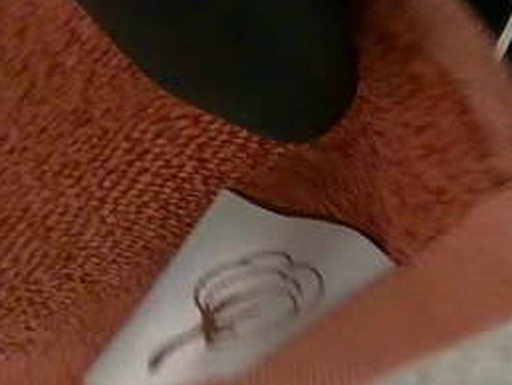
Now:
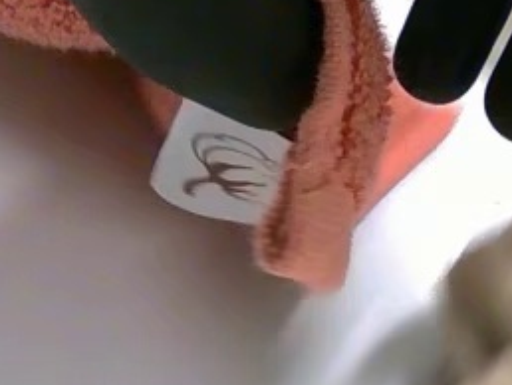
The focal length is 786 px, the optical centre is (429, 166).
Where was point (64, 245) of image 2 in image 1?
out of view
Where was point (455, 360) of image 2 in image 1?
out of view
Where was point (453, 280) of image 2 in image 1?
out of view
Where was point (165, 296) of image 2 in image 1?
out of view
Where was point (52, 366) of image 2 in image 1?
out of view
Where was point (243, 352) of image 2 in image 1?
out of view
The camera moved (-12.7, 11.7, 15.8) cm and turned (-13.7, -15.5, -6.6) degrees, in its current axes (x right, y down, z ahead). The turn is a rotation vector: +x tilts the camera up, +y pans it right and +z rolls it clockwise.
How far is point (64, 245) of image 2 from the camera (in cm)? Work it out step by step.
In image 1: out of view, so can't triangulate
Estimated depth ≈ 19.9 cm
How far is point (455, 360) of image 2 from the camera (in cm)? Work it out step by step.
In image 1: out of view, so can't triangulate
Estimated depth ≈ 20.3 cm
